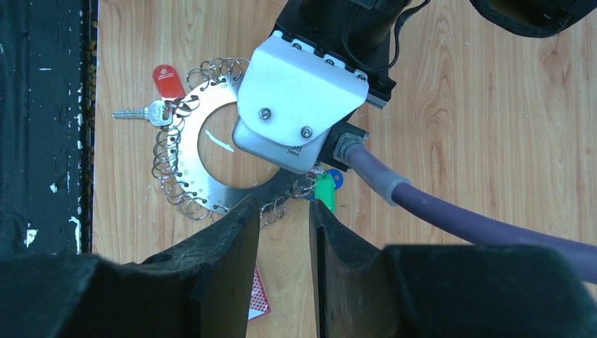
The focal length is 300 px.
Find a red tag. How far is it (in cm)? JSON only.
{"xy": [167, 80], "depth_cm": 28.6}
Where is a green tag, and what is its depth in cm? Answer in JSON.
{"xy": [324, 189], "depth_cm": 31.3}
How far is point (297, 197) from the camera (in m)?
0.313
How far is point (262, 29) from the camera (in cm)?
31.2
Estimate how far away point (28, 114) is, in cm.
25.9
